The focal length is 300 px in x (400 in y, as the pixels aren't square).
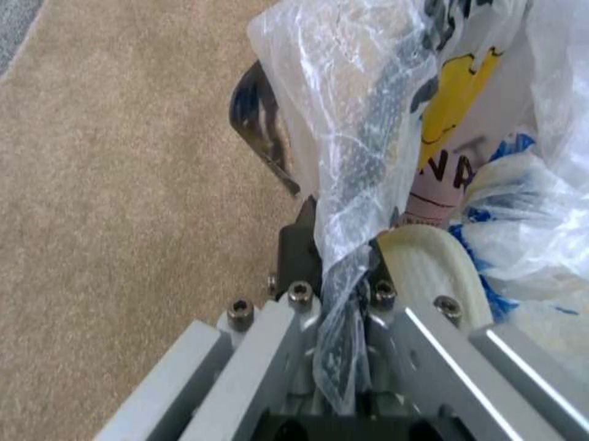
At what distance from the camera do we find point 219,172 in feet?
1.405

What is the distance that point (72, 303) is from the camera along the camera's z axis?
13.02 inches

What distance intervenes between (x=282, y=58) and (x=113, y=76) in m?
0.475

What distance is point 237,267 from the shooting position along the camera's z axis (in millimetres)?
376

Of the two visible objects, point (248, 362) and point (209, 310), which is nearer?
point (248, 362)

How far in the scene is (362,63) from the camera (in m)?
0.089

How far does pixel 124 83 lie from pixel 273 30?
1.481 feet

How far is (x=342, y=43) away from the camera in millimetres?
92

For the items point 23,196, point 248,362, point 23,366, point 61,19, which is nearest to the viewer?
point 248,362

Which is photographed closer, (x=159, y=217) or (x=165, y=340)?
(x=165, y=340)

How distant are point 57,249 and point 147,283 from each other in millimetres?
112

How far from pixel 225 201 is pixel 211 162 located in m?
0.055

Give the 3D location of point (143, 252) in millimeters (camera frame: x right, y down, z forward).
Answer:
(-184, 28, 365)

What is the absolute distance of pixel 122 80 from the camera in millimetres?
466

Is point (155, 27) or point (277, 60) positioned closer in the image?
point (277, 60)

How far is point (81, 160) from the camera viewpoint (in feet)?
1.318

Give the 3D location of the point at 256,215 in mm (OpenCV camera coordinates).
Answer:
(-51, -6, 410)

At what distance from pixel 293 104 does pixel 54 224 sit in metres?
0.391

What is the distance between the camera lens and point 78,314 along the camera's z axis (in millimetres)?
327

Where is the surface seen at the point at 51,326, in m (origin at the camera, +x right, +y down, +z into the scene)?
(-0.260, 0.084, 0.318)

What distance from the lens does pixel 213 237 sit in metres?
0.387

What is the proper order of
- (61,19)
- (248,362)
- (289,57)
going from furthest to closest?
(61,19) > (289,57) > (248,362)

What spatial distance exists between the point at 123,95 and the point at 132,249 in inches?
8.00
